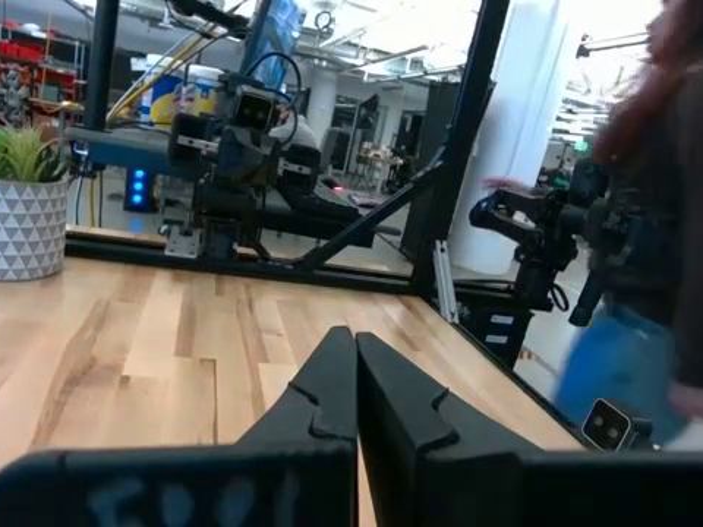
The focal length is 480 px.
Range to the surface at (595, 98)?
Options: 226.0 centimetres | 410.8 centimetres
410.8 centimetres
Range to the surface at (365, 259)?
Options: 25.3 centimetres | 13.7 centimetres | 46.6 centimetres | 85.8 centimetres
85.8 centimetres
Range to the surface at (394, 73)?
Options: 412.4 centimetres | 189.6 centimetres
412.4 centimetres
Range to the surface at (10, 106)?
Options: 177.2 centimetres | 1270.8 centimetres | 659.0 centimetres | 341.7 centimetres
341.7 centimetres
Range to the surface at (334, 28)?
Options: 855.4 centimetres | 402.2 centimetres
402.2 centimetres
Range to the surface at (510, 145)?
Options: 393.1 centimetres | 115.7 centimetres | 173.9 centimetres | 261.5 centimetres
393.1 centimetres
